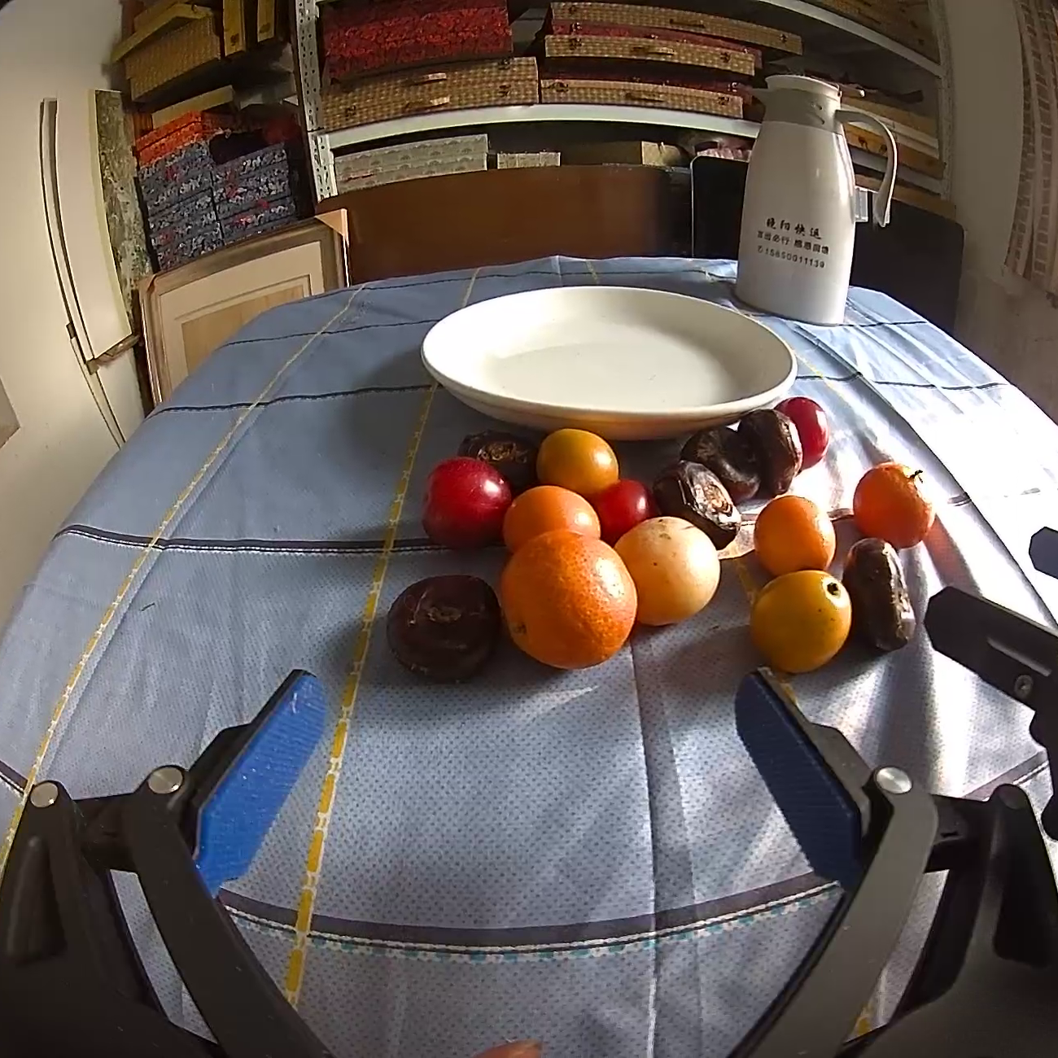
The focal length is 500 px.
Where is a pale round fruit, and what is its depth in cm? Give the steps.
Position in the image: (667, 570)
Edges: (655, 518), (688, 618)
Size in the image = √((688 − 655)² + (618 − 518)²) = 105 px
True size ≈ 3.9 cm
Distance = focal length × true size ÷ size in the image = 500 × 3.9 ÷ 105 = 18.6 cm
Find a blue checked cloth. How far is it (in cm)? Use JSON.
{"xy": [456, 815], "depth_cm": 13.4}
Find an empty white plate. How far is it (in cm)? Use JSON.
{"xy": [608, 359], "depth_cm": 35.3}
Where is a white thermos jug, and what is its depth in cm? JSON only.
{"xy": [802, 200], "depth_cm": 38.1}
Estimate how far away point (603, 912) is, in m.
0.11
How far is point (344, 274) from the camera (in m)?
1.05
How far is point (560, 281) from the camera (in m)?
0.56
